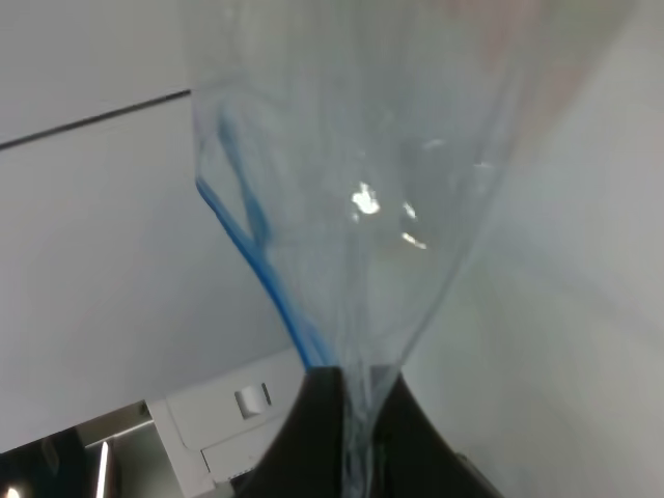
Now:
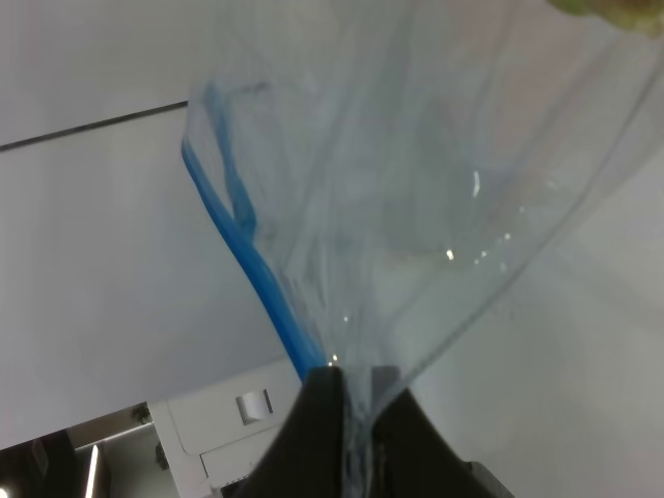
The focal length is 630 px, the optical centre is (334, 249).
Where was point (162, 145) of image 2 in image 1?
[136, 145]
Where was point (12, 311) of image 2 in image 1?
out of view
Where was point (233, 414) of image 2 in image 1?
[233, 408]
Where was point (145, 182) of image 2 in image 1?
[122, 182]
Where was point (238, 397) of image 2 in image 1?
[236, 392]
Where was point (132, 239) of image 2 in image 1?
[111, 240]
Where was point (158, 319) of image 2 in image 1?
[142, 320]
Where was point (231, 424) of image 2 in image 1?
[231, 419]
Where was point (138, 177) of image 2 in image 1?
[114, 178]
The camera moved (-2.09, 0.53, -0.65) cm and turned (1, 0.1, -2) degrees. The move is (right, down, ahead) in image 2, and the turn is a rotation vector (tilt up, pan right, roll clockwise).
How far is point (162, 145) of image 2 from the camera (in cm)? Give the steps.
Same point in image 1: (136, 145)
Lens distortion: small
With the camera's turn undone = (136, 145) rotated by (-1, -0.1, 2) degrees = (139, 149)
Parallax in x = 139 - 162 = -23 px
Pixels from centre = 139 - 334 = -195 px
Depth = (focal length * move right - pixels from centre * move ahead) / parallax = (630 * (-2.09) - (-195) * (-0.65)) / (-23) = (-1316.7 - 126.75) / (-23) = -1443.45 / (-23) = 62.8 cm
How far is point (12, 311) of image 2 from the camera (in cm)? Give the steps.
Same point in image 1: out of view, so can't triangulate
Depth by eye ~ 68.1 cm
